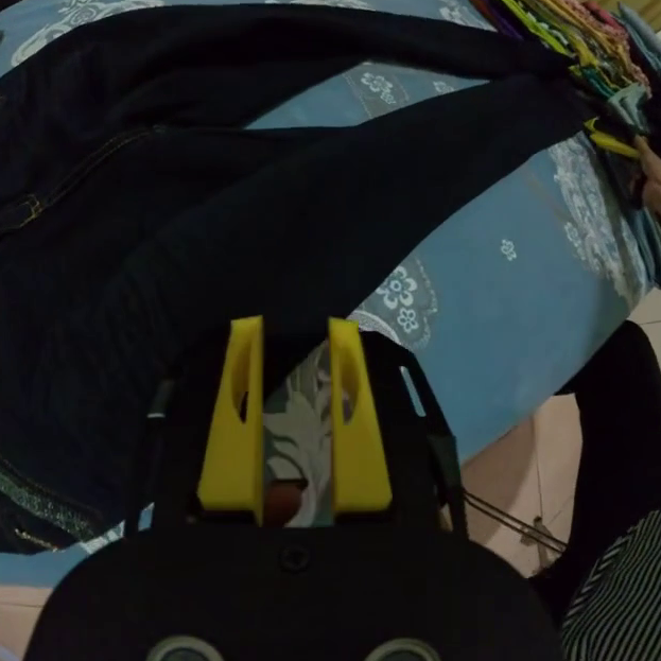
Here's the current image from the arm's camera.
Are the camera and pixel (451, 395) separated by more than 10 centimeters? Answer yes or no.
Yes.
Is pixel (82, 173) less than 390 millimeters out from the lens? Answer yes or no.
Yes.
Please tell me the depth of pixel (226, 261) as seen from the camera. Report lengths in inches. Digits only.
8.4
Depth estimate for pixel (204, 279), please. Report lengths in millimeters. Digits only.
208
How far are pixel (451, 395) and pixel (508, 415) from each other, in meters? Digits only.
0.100
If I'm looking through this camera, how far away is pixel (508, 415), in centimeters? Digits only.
31.9
